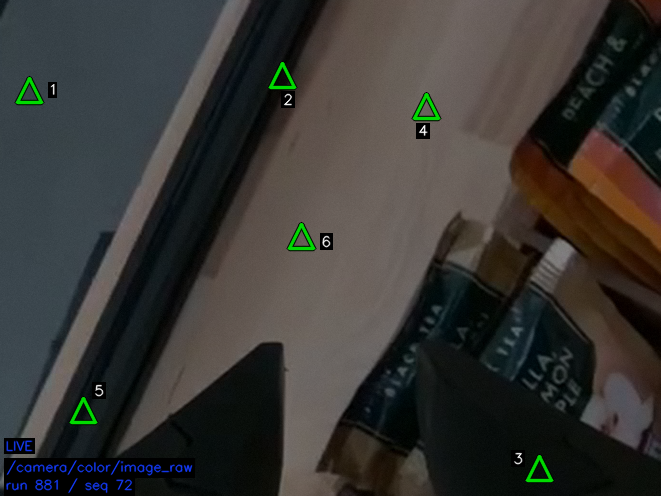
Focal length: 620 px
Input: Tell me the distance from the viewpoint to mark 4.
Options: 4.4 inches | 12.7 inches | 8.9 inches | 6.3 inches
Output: 8.9 inches
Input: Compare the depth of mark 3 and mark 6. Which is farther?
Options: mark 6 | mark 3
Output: mark 6
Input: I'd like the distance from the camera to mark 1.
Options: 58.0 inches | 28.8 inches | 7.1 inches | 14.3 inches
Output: 58.0 inches
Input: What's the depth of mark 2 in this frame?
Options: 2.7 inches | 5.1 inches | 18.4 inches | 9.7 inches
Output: 9.7 inches
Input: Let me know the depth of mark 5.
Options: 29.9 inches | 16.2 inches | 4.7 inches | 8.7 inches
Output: 8.7 inches
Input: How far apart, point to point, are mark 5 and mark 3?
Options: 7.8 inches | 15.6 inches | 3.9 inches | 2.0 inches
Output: 7.8 inches
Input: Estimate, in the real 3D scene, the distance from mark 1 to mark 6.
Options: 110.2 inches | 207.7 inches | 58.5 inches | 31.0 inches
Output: 58.5 inches
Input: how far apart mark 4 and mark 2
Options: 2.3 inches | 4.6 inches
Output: 2.3 inches
